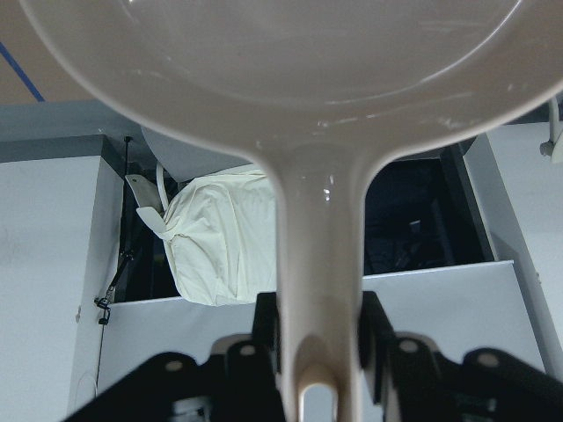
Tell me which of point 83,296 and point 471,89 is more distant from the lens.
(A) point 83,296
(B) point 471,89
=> (A)
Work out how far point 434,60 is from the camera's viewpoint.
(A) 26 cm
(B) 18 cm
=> (B)
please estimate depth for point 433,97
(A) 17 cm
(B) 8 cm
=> (A)
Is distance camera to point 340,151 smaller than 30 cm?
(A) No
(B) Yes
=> (B)
